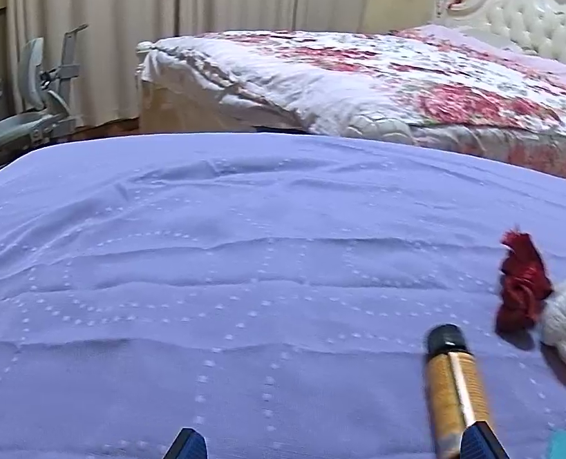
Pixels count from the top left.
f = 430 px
Which one's further back, the point at (x=255, y=19) or the point at (x=100, y=407)?
=> point at (x=255, y=19)
Tell me the distance from the viewpoint to the point at (x=344, y=130). Answer in cm. Roughly is fine. Just the number.
=> 56
Work out which of the point at (x=261, y=250) and the point at (x=186, y=25) is closer to the camera.
=> point at (x=261, y=250)
Depth reading at the point at (x=384, y=217)? Answer in cm. Roughly is fine. Just the number.
=> 31
